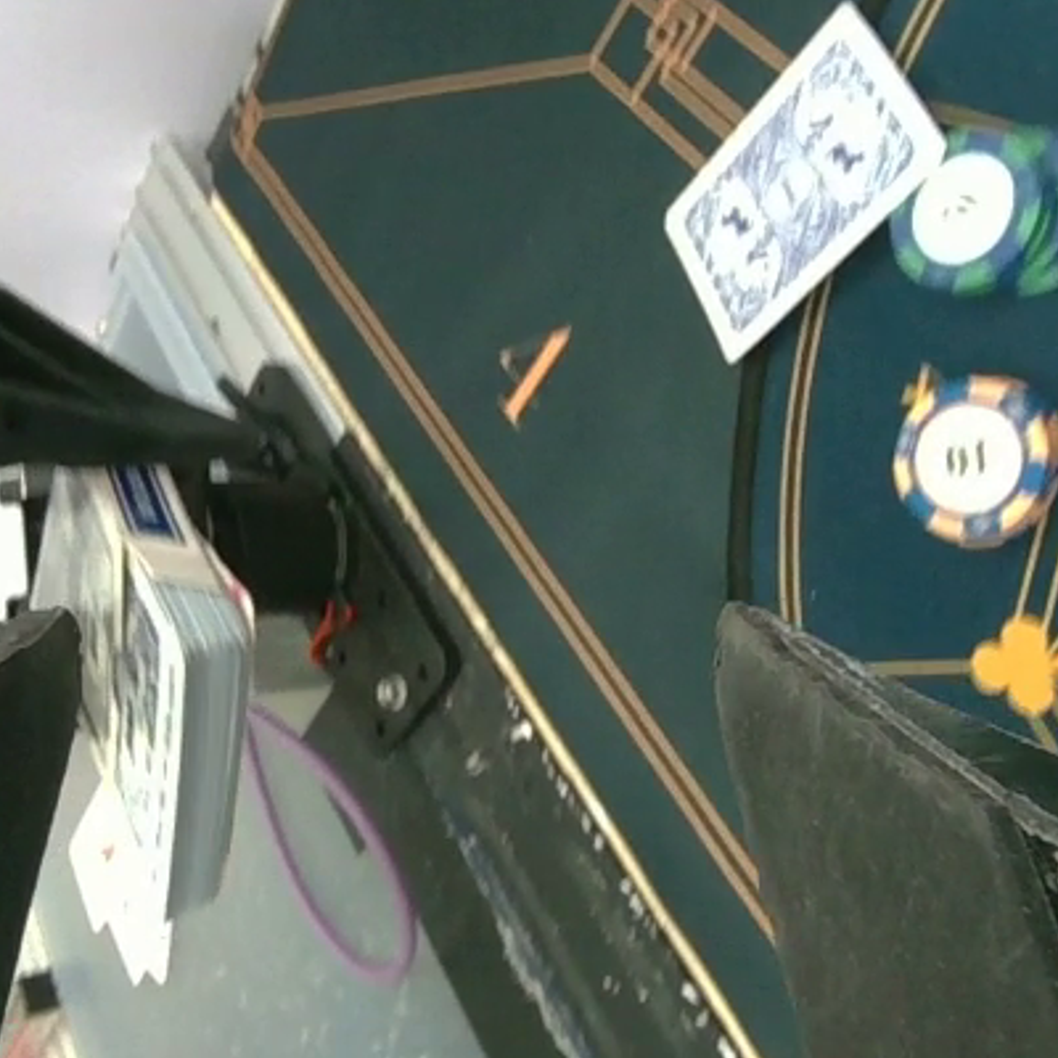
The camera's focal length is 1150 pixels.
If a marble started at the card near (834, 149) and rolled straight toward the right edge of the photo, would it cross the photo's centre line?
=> no
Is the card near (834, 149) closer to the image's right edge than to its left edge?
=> yes
